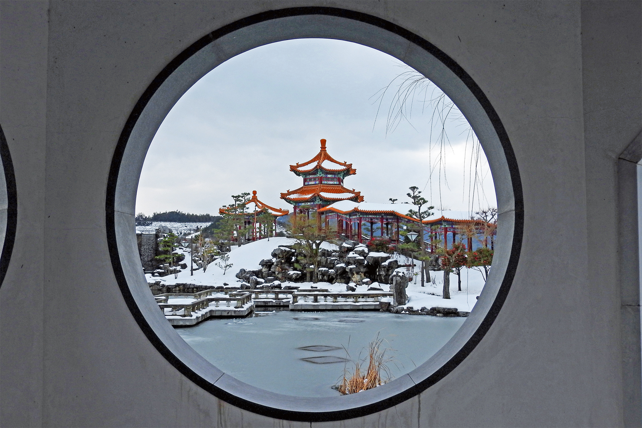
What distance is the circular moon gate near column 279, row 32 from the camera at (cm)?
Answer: 304.4 centimeters from the camera.
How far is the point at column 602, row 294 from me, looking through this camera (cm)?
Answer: It's roughly 295.1 centimeters from the lens.
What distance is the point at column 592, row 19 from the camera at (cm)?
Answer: 296.9 centimeters.
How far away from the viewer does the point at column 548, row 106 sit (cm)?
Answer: I'd say 296.9 centimeters.
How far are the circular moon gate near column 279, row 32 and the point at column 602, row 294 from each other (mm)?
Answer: Best guess: 2212 millimeters.
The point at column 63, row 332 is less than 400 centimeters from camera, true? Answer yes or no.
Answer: Yes
